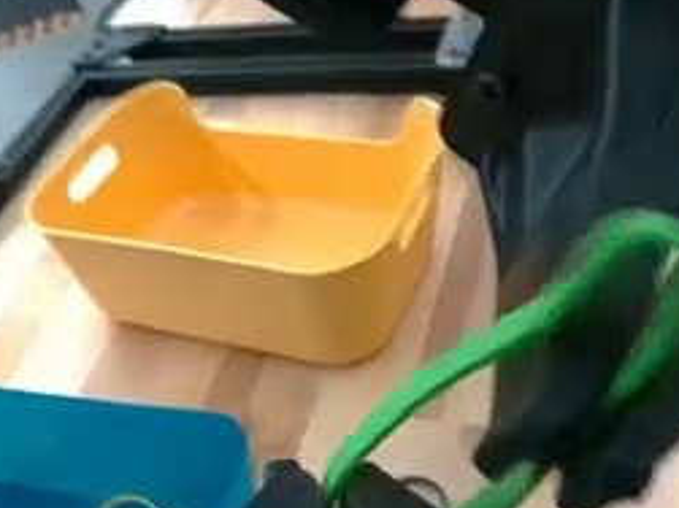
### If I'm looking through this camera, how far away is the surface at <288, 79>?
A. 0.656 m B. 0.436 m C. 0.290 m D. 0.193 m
A

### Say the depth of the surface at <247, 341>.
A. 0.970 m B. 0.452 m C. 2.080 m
B

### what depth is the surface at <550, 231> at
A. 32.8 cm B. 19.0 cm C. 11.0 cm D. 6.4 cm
C

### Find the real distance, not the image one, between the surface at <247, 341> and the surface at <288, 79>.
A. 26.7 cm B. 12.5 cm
A

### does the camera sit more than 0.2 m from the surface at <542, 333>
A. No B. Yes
A

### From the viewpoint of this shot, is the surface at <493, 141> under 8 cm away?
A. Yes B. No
B

